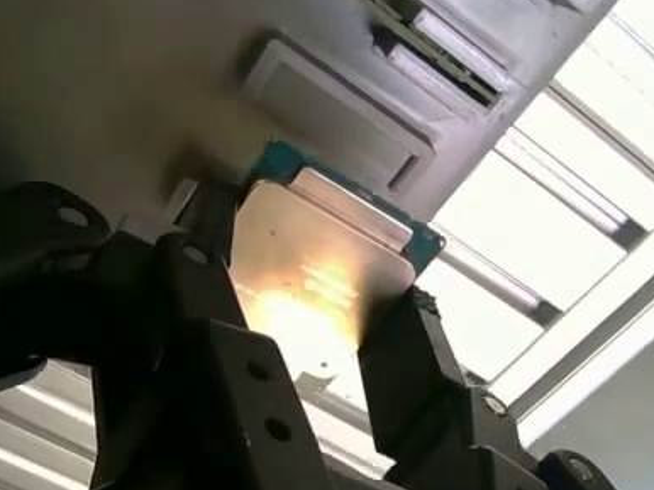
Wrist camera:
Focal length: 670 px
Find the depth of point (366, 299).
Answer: roughly 14.9 centimetres
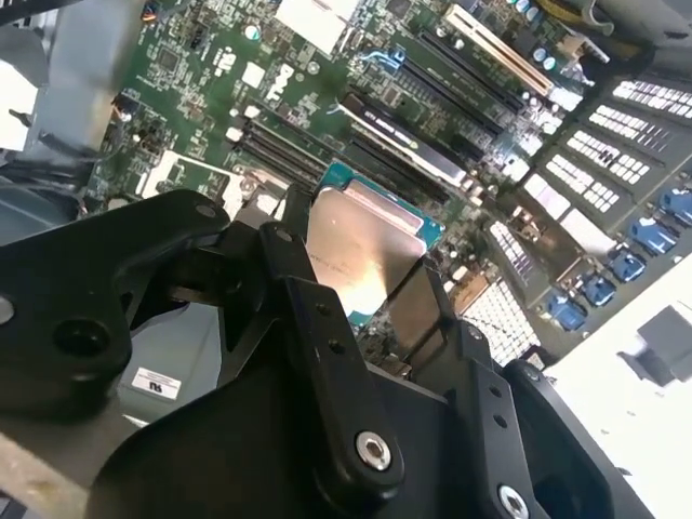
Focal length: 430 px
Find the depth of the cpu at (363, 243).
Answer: roughly 14.3 centimetres
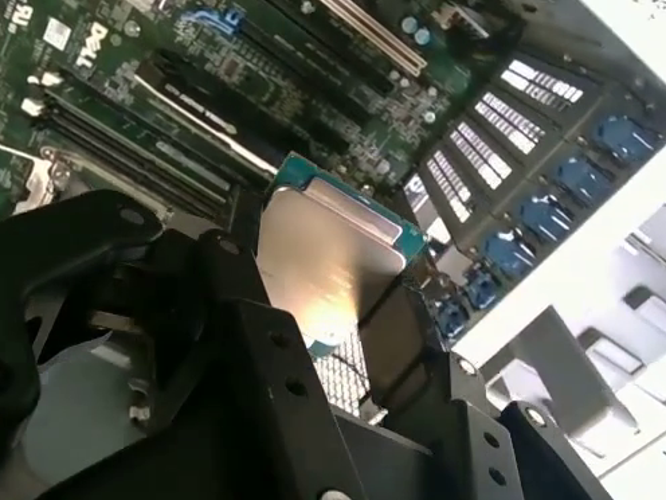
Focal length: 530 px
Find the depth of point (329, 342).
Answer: roughly 15.7 centimetres
